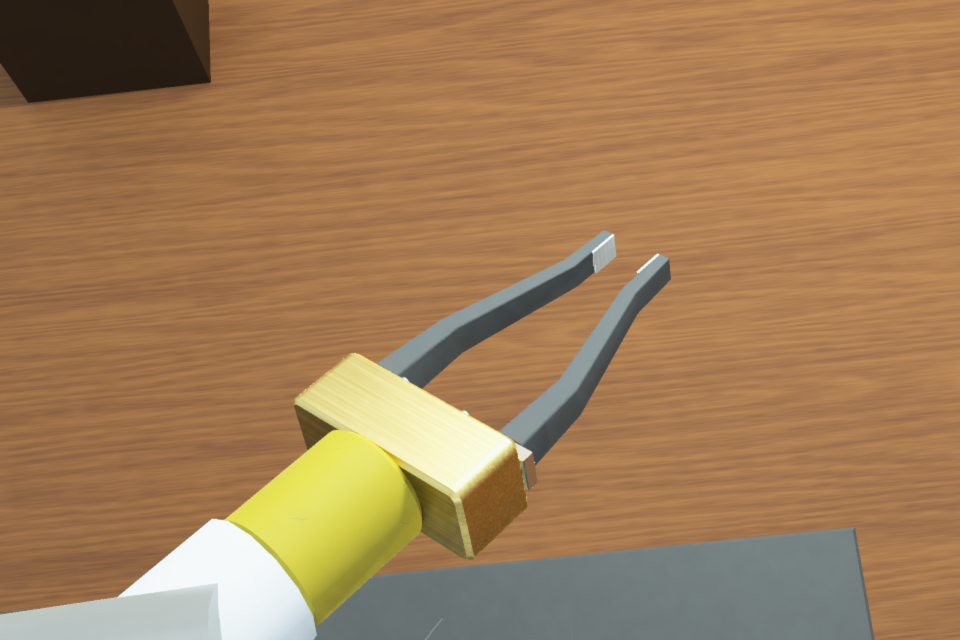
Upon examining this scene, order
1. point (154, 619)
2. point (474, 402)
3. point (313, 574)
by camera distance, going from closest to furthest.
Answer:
point (154, 619) < point (313, 574) < point (474, 402)

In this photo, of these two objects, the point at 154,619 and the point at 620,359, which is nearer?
the point at 154,619

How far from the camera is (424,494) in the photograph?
603mm

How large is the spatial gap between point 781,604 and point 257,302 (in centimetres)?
108.1

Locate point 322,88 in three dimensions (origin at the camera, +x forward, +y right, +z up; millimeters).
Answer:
(1959, -197, 289)

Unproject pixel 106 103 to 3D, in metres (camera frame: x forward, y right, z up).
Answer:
(1.973, -0.470, 0.273)

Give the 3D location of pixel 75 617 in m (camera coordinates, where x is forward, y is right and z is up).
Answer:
(0.547, -0.141, -0.104)

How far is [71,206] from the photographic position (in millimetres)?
1925

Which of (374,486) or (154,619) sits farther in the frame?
(374,486)

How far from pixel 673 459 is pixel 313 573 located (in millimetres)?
1217

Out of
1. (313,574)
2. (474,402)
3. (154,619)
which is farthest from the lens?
(474,402)

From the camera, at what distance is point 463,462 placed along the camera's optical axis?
598 millimetres

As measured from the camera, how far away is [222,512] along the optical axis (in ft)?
5.83

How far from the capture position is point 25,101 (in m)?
1.98

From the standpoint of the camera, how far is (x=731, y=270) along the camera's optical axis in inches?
72.26

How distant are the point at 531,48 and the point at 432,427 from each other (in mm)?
1399

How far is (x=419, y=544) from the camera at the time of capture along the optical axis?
1747 millimetres

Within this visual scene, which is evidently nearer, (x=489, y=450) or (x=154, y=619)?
(x=154, y=619)

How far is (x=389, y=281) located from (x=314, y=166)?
0.18 meters

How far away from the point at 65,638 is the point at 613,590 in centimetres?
42.6

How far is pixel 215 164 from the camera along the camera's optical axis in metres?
1.93

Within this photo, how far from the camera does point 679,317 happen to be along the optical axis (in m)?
1.82

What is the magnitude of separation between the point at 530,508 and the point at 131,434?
1.546 ft
